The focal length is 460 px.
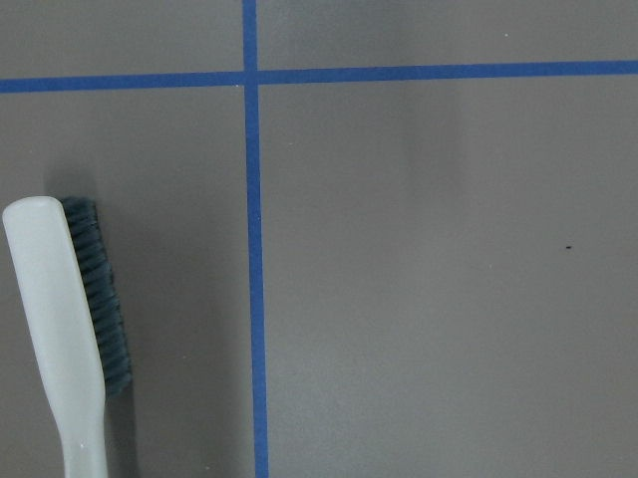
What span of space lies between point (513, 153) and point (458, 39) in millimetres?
92

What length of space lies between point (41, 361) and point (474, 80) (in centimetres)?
35.5

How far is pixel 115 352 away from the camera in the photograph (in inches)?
13.37

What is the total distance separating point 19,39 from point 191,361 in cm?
26.9

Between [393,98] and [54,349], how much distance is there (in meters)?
0.287

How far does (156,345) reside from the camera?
0.343 m

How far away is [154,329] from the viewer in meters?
0.342

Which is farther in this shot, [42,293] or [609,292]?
[609,292]

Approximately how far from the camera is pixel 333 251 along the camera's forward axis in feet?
1.112

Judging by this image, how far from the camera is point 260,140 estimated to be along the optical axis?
1.106ft

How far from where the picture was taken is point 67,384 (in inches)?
11.91

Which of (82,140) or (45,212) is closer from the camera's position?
(45,212)

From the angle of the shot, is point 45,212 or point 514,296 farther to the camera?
point 514,296

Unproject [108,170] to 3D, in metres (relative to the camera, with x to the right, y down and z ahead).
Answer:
(-0.156, -0.049, 0.339)

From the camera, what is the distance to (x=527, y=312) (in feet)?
1.111

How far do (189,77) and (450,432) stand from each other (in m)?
0.324

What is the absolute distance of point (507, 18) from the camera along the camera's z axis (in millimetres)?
333

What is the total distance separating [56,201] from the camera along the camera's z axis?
0.295m

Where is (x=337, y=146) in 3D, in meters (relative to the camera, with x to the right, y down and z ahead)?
(0.013, -0.066, 0.337)

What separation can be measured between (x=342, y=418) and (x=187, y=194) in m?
0.201

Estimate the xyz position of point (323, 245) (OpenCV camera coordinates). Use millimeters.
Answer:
(2, 6, 339)
